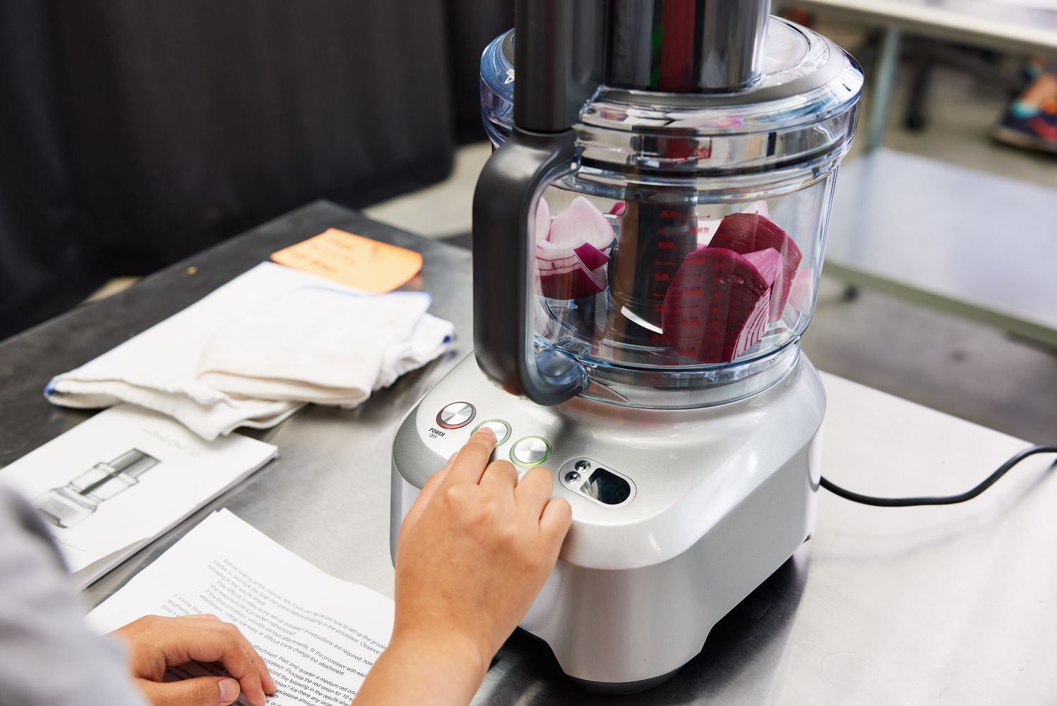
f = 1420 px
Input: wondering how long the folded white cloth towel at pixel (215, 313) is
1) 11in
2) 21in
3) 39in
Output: 1
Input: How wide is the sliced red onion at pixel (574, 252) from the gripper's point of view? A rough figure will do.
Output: 2in.
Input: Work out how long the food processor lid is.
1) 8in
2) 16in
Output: 1
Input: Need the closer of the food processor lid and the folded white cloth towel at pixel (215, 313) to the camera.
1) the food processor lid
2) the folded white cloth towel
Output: 1
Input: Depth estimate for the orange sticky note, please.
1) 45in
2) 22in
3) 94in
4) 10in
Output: 1
